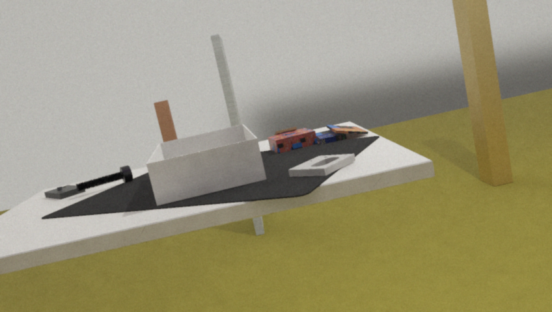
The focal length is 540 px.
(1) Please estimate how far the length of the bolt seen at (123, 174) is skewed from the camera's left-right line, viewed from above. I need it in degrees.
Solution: approximately 27 deg
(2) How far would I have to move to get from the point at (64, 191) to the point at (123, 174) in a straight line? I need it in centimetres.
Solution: approximately 14.5 cm
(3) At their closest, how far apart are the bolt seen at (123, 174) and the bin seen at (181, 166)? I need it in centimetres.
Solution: approximately 7.9 cm
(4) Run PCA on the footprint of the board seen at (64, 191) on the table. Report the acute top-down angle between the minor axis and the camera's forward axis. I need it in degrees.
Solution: approximately 48 deg
